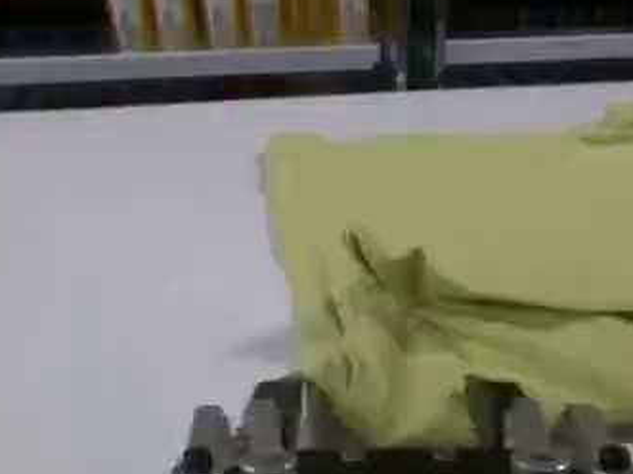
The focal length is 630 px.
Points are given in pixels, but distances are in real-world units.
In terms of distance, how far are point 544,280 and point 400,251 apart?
0.241 feet

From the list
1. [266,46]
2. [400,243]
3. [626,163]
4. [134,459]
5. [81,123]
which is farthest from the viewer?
[266,46]

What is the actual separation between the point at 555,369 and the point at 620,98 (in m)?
0.41

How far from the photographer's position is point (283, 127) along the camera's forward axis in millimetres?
509

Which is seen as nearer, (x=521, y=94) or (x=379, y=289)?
(x=379, y=289)

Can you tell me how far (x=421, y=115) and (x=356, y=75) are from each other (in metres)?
0.68

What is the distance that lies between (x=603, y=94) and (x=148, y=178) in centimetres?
41.8

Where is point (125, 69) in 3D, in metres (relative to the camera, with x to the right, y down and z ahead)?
(-0.307, -0.270, 1.035)

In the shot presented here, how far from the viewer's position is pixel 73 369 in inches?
10.15

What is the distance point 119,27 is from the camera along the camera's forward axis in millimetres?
1026

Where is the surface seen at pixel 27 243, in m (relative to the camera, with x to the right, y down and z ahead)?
(-0.157, 0.004, 0.352)

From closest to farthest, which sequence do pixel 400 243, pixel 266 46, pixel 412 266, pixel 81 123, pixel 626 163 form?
pixel 412 266, pixel 400 243, pixel 626 163, pixel 81 123, pixel 266 46

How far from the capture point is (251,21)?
3.427ft

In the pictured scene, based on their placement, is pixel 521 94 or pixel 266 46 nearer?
pixel 521 94

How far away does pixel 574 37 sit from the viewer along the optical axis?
3.561 ft

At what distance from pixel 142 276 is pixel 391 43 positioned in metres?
0.79

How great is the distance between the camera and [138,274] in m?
0.32

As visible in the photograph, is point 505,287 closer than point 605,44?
Yes

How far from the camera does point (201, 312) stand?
0.29m

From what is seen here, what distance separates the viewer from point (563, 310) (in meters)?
0.28

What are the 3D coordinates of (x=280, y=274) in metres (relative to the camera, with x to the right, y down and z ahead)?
(-0.018, 0.019, 0.317)

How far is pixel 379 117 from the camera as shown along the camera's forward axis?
0.53 m

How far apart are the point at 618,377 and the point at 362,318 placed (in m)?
0.10
